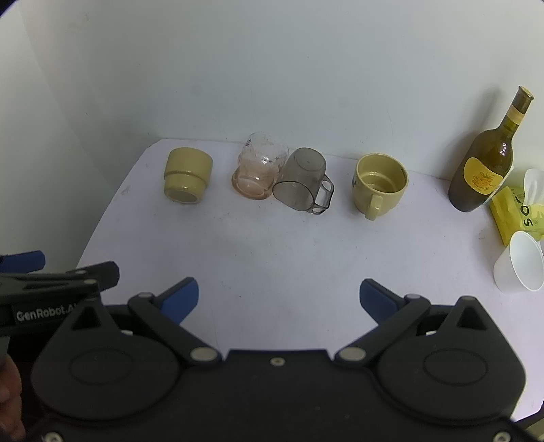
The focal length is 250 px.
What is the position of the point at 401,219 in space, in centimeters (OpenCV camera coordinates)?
(21.8, -2.0, 41.4)

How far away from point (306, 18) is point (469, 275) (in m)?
0.495

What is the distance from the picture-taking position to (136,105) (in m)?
0.425

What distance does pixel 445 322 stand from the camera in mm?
65

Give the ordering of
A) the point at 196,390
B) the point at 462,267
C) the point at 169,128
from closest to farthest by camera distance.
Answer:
the point at 196,390 → the point at 462,267 → the point at 169,128

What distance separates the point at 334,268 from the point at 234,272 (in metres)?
0.151

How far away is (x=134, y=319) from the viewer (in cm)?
7.6

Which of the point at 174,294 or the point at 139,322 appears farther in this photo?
the point at 174,294

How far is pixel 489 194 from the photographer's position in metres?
0.344

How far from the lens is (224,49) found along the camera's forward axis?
33.5cm

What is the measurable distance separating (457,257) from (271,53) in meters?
0.469

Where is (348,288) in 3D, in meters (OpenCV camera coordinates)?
(0.100, 0.084, 0.351)

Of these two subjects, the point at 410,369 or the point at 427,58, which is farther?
the point at 427,58

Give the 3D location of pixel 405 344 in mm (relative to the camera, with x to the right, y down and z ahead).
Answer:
(35, 31, 58)

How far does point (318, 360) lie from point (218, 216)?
397 millimetres

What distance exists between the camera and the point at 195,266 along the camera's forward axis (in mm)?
380

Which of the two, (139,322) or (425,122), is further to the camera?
(425,122)

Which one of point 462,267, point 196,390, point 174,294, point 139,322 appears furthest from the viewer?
point 462,267

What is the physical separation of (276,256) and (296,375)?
1.099ft

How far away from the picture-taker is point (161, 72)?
0.368 metres

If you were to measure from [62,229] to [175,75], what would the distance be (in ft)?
2.419

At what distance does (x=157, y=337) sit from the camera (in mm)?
64

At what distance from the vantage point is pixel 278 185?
0.413 m
